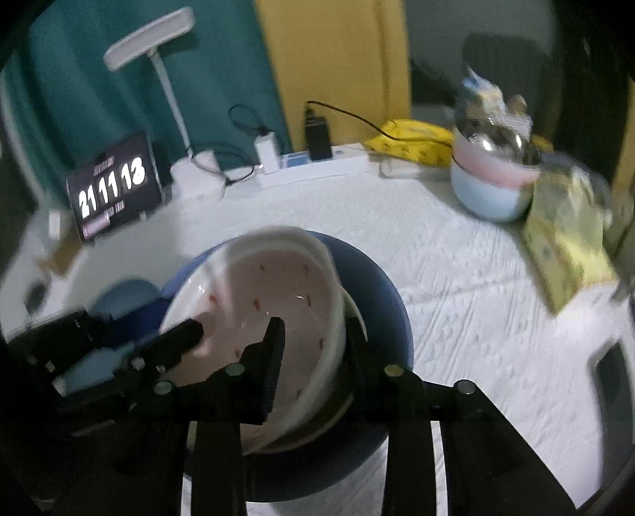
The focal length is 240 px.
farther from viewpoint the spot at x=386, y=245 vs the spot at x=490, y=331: spot at x=386, y=245
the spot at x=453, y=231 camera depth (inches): 9.8
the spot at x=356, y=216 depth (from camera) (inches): 11.7
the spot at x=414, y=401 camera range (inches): 2.4
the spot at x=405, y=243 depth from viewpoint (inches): 9.9
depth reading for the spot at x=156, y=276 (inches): 11.1
